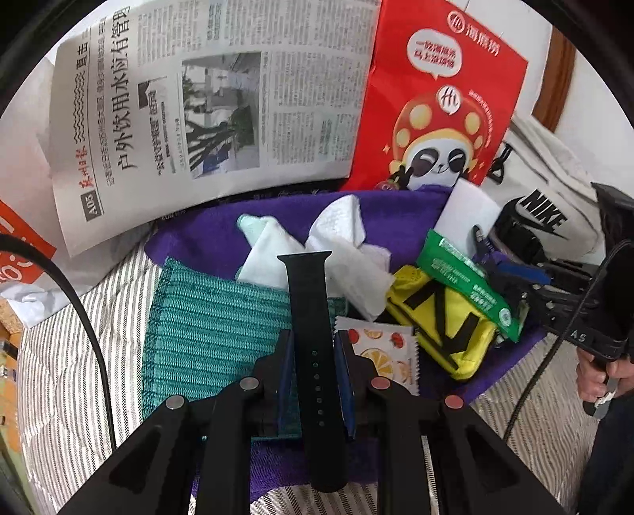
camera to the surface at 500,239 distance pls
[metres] 0.29m
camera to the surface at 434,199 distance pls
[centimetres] 26cm
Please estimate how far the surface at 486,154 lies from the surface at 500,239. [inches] 5in
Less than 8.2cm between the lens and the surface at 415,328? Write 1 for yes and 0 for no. 0
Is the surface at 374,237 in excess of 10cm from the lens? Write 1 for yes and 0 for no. 1
